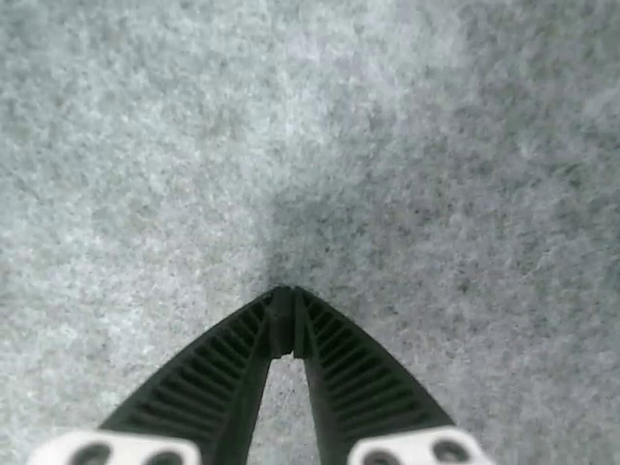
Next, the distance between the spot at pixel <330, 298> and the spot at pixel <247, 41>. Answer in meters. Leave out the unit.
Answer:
0.067
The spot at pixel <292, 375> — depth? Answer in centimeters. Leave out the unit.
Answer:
12.5
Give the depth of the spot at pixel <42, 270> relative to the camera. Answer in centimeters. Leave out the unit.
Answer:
11.7
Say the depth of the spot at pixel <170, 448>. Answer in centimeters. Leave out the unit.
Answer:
7.2
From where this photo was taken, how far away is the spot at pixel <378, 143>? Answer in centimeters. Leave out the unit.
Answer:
10.5
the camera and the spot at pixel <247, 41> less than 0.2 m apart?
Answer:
Yes
